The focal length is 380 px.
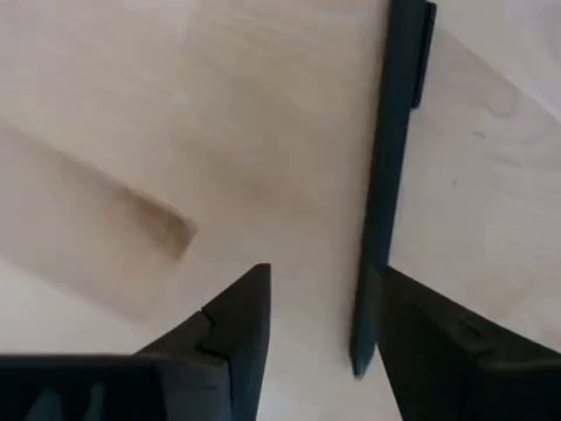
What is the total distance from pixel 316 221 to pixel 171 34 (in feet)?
0.235

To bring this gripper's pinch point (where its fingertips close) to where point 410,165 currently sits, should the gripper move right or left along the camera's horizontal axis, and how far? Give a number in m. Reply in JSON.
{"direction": "right", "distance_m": 0.032}

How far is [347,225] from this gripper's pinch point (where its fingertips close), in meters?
0.027

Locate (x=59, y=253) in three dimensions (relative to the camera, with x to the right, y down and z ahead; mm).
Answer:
(-73, 14, 125)

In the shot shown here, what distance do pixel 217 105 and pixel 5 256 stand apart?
8.6 cm

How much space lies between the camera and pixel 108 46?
106 mm

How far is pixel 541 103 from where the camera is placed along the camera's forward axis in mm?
120

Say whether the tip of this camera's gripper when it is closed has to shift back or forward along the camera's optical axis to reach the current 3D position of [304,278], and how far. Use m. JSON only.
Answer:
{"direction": "forward", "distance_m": 0.026}

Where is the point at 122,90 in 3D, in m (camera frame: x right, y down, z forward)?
(-0.046, -0.035, 0.110)

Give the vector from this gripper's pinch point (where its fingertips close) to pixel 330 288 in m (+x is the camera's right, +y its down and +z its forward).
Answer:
(0.007, 0.009, 0.028)

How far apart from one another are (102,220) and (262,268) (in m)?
0.058

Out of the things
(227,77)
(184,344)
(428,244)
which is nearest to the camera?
(184,344)

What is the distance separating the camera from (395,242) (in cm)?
13.2

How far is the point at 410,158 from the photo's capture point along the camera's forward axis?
0.123 metres

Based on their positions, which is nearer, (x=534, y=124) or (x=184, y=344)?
(x=184, y=344)

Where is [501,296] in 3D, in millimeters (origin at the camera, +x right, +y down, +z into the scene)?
(84, 33, 143)

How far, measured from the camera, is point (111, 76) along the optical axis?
109 mm

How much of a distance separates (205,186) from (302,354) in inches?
2.94

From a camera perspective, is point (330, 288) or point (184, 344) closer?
point (184, 344)

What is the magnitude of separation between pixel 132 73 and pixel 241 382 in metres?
0.089

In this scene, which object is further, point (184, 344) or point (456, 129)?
point (456, 129)

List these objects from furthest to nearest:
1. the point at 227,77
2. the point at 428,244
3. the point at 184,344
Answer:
the point at 428,244 > the point at 227,77 > the point at 184,344

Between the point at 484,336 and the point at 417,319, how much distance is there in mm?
13

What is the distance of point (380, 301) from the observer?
9.4 centimetres

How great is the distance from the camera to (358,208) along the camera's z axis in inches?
5.02

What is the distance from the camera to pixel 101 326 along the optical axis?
5.32 inches

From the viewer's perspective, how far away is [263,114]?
115 millimetres
